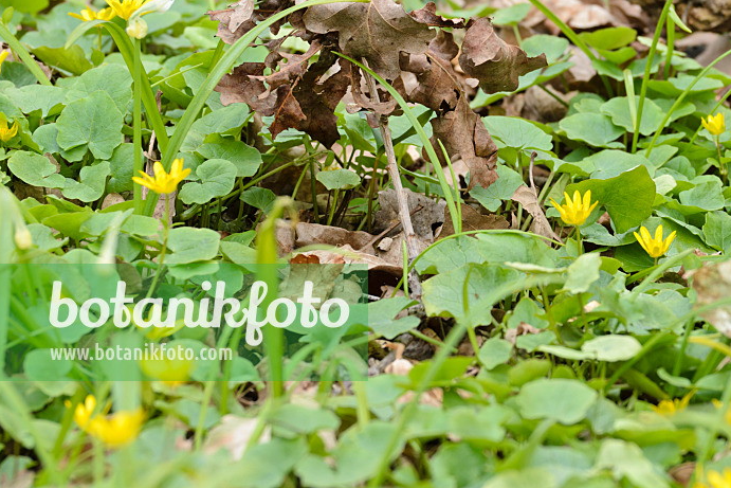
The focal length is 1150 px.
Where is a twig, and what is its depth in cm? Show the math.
Pixel: (399, 187)
Edges: (364, 60), (421, 296)
Span in the image = sqrt((421 - 364)^2 + (296 - 60)^2) = 243 px
Physical span: about 11.2 cm
Depth = focal length * physical span / span in the image = 1150 * 11.2 / 243 = 53.0 cm
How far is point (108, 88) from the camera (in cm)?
55.9
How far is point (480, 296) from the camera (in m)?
0.49
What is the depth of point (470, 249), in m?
0.51
